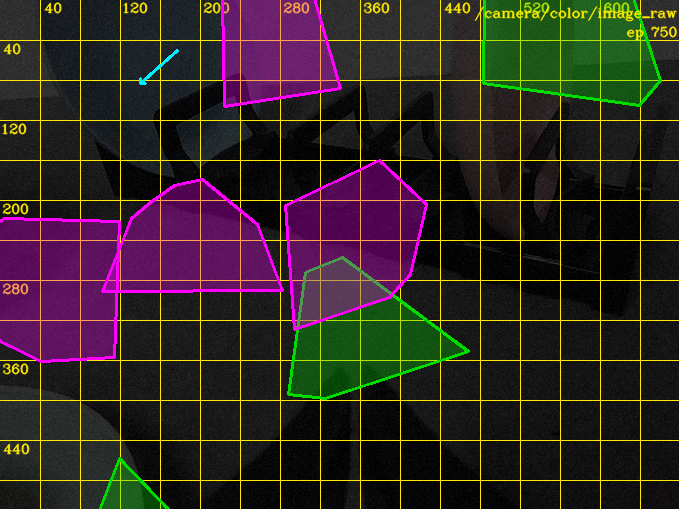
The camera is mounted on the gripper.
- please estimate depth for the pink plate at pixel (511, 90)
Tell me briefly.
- 35.7 cm, roughly.
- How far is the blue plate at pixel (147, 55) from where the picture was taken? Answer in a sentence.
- Its depth is about 45.8 cm.
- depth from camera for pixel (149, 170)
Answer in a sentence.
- It's about 42.8 cm away.
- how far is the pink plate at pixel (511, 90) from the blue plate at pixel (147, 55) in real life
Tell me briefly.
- 29.3 cm or so.
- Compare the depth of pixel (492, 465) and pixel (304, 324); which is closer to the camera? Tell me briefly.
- Looks like pixel (492, 465).
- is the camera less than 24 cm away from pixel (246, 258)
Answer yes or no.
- No
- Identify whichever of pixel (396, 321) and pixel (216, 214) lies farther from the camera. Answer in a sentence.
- I'd go with pixel (216, 214).
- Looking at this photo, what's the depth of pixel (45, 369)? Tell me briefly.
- Maybe 30.8 cm.
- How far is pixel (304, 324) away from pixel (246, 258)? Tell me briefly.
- Just about 8.5 cm.
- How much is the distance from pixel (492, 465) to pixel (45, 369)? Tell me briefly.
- Roughly 23.9 cm in a straight line.
